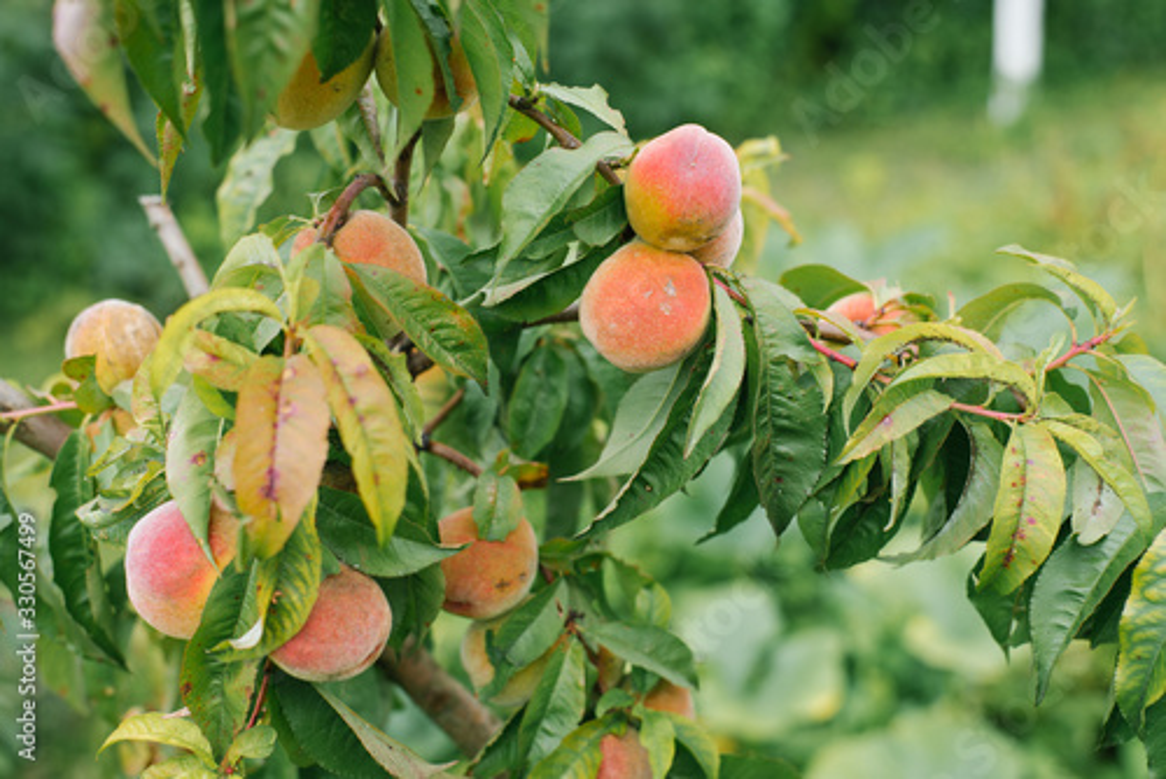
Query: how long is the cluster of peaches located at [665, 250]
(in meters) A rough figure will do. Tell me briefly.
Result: Around 0.12 m long.
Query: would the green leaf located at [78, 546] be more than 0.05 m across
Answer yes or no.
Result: no
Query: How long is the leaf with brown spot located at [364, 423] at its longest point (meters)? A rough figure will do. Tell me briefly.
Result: I'd guess 0.09 m.
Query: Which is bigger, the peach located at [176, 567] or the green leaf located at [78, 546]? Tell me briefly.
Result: The green leaf comes out bigger.
